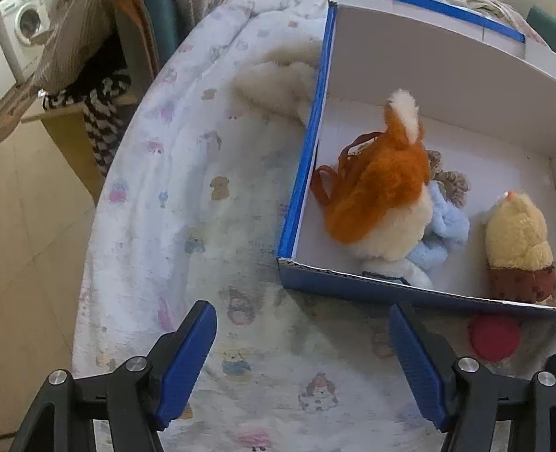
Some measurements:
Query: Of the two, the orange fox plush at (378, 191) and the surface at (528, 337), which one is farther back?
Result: surface at (528, 337)
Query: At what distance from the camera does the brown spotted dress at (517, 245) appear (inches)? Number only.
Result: 7.0
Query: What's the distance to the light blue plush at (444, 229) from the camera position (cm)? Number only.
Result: 21.1
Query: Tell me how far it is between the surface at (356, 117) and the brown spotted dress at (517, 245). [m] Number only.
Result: 0.212
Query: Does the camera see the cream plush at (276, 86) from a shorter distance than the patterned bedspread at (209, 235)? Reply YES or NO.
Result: NO
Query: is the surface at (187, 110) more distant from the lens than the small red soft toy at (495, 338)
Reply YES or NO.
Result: YES
